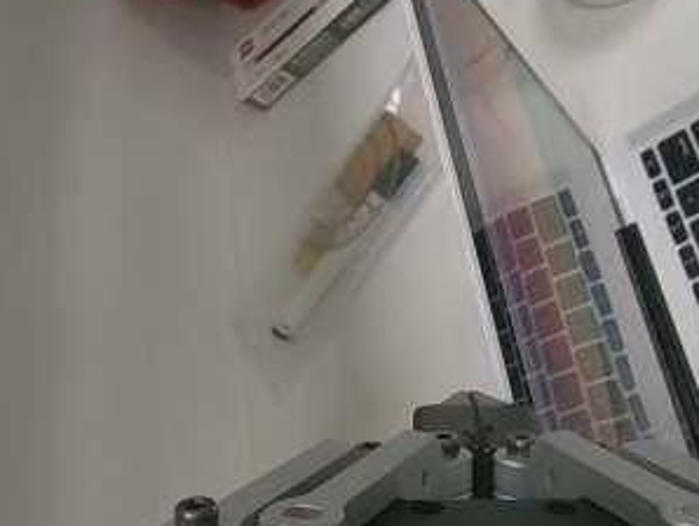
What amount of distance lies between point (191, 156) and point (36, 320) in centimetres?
20.6

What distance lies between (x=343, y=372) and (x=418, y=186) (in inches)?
4.73

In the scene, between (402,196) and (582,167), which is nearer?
(582,167)

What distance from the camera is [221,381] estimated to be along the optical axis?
0.603m

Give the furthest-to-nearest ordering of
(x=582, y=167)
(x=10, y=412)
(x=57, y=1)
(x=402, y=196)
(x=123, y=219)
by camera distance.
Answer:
(x=57, y=1)
(x=123, y=219)
(x=402, y=196)
(x=10, y=412)
(x=582, y=167)

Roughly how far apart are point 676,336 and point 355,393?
20.9cm

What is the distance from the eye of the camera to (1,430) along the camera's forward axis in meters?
0.478

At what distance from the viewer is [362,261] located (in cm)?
57.6

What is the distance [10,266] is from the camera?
0.527m

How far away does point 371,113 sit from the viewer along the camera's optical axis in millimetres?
617

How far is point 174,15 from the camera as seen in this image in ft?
2.468

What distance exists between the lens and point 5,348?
501 mm

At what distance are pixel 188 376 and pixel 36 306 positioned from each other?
0.343 feet

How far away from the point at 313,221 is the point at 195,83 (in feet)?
0.655

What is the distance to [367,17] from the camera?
64.8 centimetres

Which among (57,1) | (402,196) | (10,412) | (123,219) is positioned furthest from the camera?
(57,1)

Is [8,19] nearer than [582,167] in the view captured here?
No

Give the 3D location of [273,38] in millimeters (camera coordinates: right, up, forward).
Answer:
(-56, 169, 691)

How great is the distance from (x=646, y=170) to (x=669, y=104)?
3.8 cm

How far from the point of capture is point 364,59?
0.640 metres

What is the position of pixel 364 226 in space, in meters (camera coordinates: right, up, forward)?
(0.010, 0.023, 0.564)

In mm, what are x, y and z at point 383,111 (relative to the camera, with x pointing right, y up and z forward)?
(23, 98, 590)

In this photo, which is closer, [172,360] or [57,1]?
[172,360]
